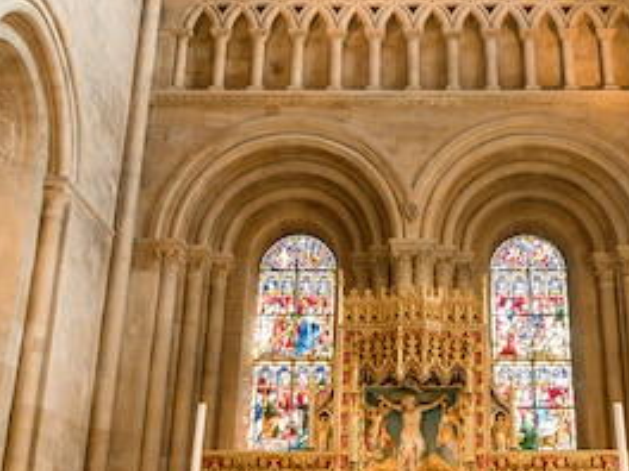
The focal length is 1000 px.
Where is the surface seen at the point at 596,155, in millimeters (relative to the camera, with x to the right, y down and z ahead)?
(3292, -926, 11372)

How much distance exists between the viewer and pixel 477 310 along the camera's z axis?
31.3 feet

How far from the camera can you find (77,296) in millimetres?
10203

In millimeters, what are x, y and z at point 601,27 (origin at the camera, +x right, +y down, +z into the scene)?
(3534, -2565, 11906)

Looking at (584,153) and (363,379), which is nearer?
(363,379)

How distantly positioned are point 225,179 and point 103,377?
2.74 metres

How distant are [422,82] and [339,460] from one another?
513 cm

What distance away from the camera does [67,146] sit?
9.89 metres

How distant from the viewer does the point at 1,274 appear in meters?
9.31

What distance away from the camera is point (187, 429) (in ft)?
36.9

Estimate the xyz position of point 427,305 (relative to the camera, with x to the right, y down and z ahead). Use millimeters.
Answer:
(1092, 669, 9589)

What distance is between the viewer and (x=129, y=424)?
10.8 metres

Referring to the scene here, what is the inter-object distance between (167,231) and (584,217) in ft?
16.2

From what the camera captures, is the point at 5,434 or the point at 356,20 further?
the point at 356,20

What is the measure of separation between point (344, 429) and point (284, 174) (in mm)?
3992

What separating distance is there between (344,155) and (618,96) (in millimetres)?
3346

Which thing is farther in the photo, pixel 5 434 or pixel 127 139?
pixel 127 139

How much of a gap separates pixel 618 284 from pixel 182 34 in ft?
20.0

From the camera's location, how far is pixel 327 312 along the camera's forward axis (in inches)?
478

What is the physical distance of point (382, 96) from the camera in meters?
11.9

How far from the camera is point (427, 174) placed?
11421mm
